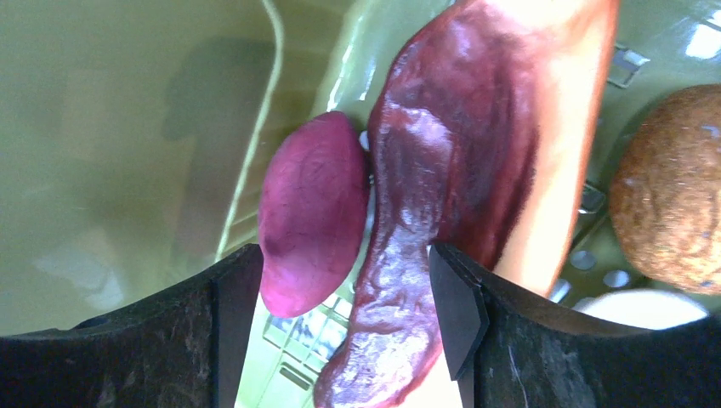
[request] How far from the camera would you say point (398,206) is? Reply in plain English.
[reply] 15.0 cm or so.
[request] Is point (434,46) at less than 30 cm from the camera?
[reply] yep
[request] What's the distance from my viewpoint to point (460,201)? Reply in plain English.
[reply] 14.0 cm from the camera.
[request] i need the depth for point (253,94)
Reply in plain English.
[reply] It's about 13.2 cm away.
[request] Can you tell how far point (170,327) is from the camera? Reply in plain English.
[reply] About 7.7 cm.
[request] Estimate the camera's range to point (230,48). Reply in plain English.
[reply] That's 11.0 cm.
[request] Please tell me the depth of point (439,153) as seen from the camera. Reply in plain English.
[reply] About 13.7 cm from the camera.
